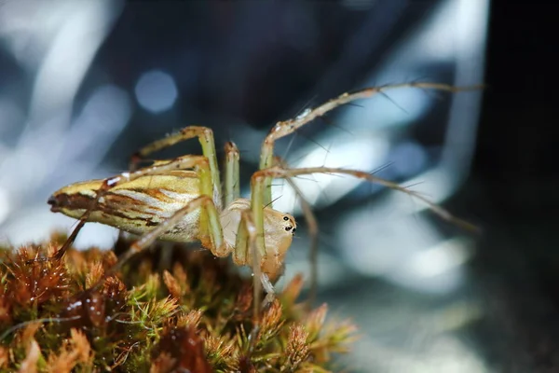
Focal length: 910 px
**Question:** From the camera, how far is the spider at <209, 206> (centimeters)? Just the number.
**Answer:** 3.5

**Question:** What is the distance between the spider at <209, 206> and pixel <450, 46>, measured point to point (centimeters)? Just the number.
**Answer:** 2.1

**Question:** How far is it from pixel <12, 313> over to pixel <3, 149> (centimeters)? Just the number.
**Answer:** 1.7

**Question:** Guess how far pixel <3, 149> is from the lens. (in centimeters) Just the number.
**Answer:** 4.5

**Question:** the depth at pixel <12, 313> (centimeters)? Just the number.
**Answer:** 3.0

